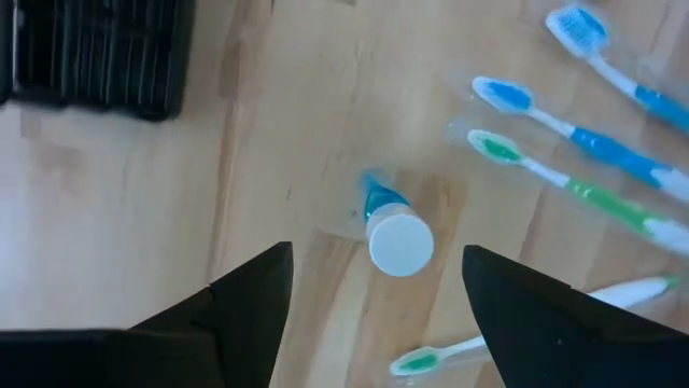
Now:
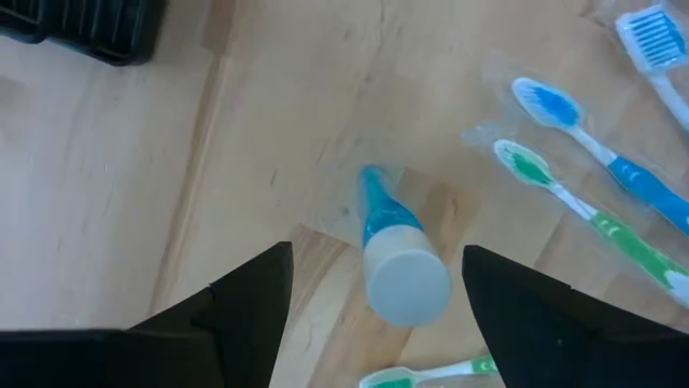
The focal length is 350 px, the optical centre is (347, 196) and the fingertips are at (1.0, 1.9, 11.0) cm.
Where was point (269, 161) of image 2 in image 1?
[284, 180]
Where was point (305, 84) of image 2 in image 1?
[303, 112]
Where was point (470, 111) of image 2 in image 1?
[443, 112]
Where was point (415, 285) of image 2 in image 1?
[408, 242]
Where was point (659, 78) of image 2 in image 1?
[594, 59]
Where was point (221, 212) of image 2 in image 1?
[249, 229]
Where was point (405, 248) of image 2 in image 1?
[392, 215]
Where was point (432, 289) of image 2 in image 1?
[422, 244]
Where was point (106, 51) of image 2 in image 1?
[148, 112]
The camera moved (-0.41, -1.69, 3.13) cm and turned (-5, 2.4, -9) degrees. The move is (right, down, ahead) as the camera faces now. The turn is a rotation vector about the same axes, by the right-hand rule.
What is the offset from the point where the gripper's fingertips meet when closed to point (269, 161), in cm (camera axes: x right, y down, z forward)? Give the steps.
Match in image 1: (284, 180)
Lens distortion: small
Without the rotation = (284, 180) rotated by (5, -2.4, 9) degrees = (274, 138)
Disparity in y = 138 - 161 = -23 px
Pixels from centre = 138 - 196 = -58 px
Depth = (focal length * move down - pixels from centre * move ahead) / disparity = (350 * (-1.69) - (-58) * 3.13) / (-23) = (-591.5 - (-181.54)) / (-23) = -409.96 / (-23) = 17.8 cm
Right of the camera = (x - centre x) * depth / focal length = (269 - 347) * 17.8 / 350 = -4.0 cm
Down from the camera = (y - centre y) * depth / focal length = (161 - 196) * 17.8 / 350 = -1.8 cm
From the fingertips = (right, down, depth) - fingertips = (-4.0, -1.8, 17.8) - (1.0, 1.9, 11.0) = (-5.0, -3.7, 6.8) cm
Between the fingers? no
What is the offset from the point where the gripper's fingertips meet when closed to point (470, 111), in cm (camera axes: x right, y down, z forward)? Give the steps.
Match in image 1: (443, 112)
Lens distortion: small
Without the rotation = (443, 112) rotated by (5, -2.4, 9) degrees = (444, 96)
Disparity in x = 444 - 470 = -26 px
Pixels from centre = 444 - 347 = 97 px
Depth = (focal length * move right - pixels from centre * move ahead) / disparity = (350 * (-0.41) - 97 * 3.13) / (-26) = (-143.5 - 303.61) / (-26) = -447.11 / (-26) = 17.2 cm
Right of the camera = (x - centre x) * depth / focal length = (470 - 347) * 17.2 / 350 = 6.0 cm
Down from the camera = (y - centre y) * depth / focal length = (111 - 196) * 17.2 / 350 = -4.2 cm
From the fingertips = (right, down, depth) - fingertips = (6.0, -4.2, 17.2) - (1.0, 1.9, 11.0) = (5.0, -6.1, 6.2) cm
Between the fingers? no
